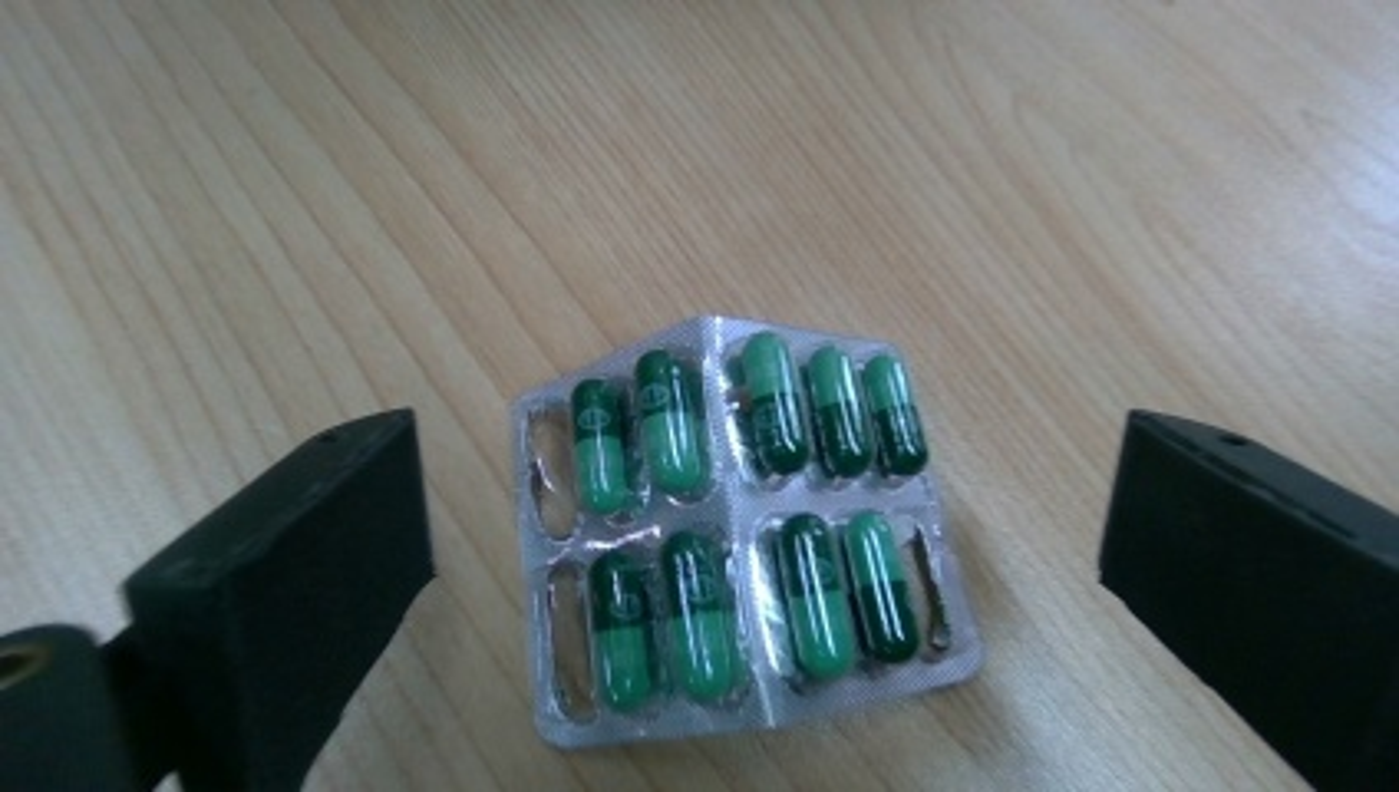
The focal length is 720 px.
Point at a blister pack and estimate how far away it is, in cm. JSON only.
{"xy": [747, 526], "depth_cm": 9.7}
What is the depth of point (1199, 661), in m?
0.078
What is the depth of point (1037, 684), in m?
0.113
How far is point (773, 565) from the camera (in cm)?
9.6
